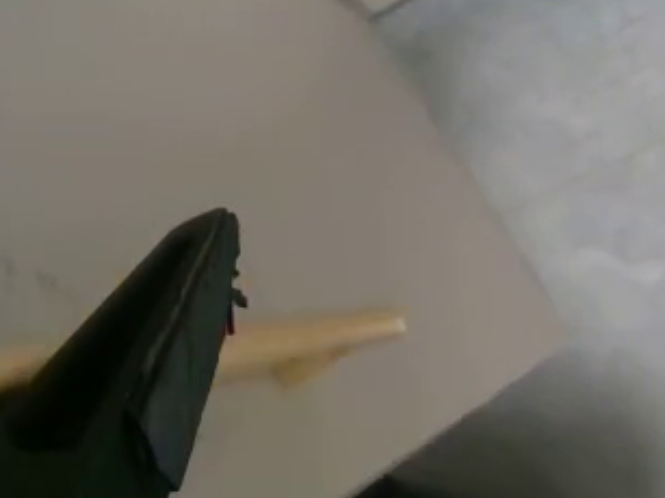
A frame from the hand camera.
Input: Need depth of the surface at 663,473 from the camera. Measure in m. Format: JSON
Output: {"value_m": 0.698}
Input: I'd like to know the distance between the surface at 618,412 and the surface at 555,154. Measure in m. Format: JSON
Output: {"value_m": 0.287}
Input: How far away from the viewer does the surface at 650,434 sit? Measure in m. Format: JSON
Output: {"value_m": 0.704}
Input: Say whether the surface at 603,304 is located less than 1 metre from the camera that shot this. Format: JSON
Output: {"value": true}
